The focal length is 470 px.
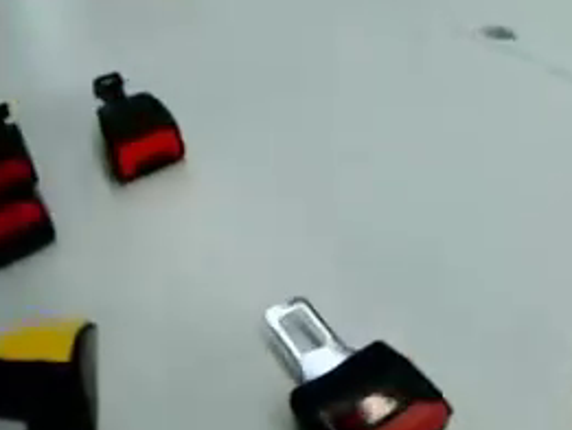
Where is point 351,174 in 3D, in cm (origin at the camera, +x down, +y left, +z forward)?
(-2.6, -4.2, 29.3)

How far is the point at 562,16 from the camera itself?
1.608ft

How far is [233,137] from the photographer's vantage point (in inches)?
12.86

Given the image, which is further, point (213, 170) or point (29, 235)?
point (213, 170)

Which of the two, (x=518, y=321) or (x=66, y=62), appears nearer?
(x=518, y=321)

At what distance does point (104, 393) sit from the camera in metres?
0.193

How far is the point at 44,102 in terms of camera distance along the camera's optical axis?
0.379 m

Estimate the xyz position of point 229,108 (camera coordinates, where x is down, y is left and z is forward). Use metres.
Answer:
(-0.082, 0.045, 0.354)

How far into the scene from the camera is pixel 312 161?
30.5 centimetres

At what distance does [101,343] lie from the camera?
0.696 ft

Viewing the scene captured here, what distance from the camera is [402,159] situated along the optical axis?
302mm

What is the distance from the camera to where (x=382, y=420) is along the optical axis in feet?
0.504

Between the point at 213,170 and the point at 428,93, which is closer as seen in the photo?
the point at 213,170

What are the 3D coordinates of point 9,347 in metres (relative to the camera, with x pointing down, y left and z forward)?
(0.036, 0.068, 0.097)

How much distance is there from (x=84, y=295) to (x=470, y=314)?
199mm

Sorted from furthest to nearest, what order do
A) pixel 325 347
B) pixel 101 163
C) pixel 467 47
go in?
pixel 467 47, pixel 101 163, pixel 325 347

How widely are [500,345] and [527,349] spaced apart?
0.014 metres

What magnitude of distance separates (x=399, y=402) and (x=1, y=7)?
0.799 meters

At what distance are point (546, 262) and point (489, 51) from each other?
27.2 cm

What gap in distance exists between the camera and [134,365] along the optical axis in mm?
205

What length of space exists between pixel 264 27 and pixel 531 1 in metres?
0.382

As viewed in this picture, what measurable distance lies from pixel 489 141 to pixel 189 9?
394 mm

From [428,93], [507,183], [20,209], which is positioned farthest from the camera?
[428,93]
